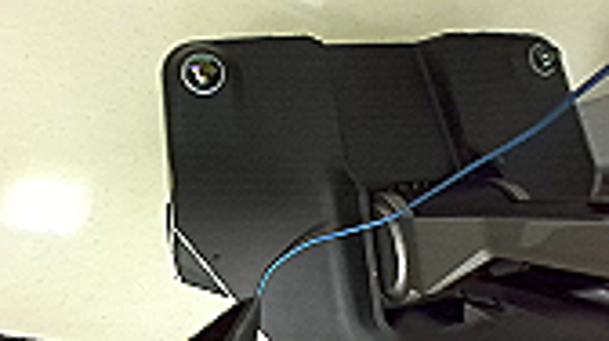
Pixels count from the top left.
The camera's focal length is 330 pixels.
the depth at pixel 201,45?
Answer: about 0.427 metres
Estimate depth: pixel 465,121.
Answer: about 0.492 metres
Please tell me whether pixel 473,136 or pixel 444,252 is farther from the camera.
Answer: pixel 473,136
